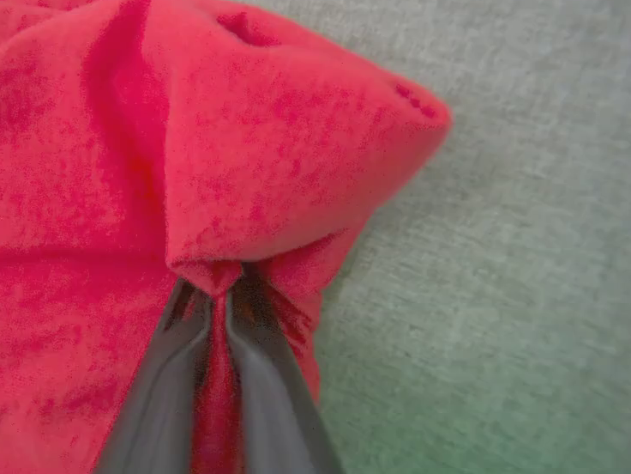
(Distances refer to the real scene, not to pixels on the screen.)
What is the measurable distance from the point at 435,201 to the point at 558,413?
4.9 centimetres

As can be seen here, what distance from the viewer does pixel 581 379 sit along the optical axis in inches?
3.68

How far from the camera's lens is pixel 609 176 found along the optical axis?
96mm

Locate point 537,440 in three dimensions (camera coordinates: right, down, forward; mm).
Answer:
(44, 41, 94)

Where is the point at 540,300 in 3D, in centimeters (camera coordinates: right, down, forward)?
(4.5, 1.3, 9.6)

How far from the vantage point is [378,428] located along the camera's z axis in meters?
0.100

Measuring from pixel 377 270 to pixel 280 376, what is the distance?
0.041 metres

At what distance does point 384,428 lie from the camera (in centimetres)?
9.9

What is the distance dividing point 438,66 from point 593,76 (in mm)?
30

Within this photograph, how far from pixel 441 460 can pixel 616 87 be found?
8.5cm

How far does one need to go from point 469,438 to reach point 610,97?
75 millimetres

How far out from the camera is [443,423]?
9.7 centimetres

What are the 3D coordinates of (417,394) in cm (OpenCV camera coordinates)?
(2.2, 3.5, 9.9)

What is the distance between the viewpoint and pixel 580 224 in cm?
9.6

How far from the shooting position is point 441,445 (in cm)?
9.7

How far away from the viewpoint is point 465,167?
0.100 metres

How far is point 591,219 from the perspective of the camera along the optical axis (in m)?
0.096
